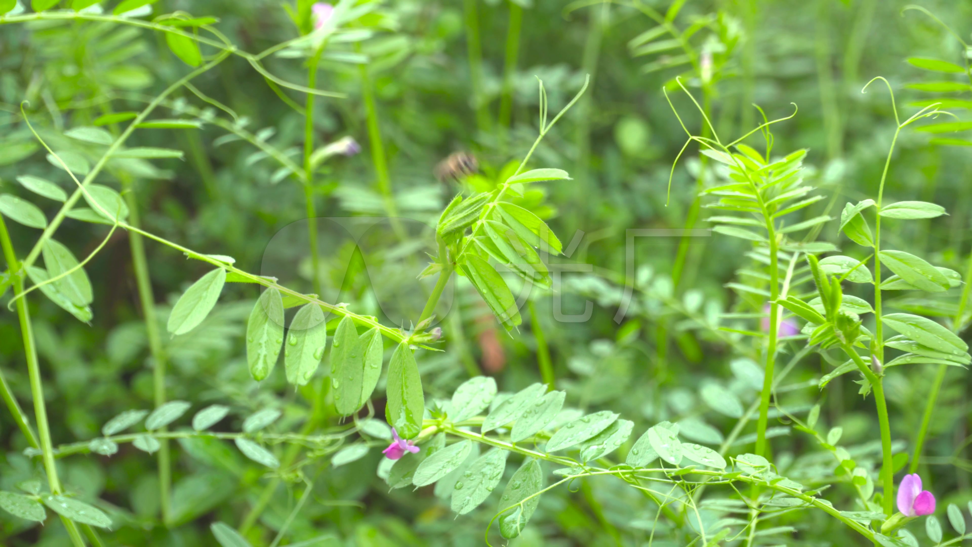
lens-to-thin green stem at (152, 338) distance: 10.8 inches.
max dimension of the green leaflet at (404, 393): 0.7 inches.
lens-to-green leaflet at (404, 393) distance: 6.1 inches.
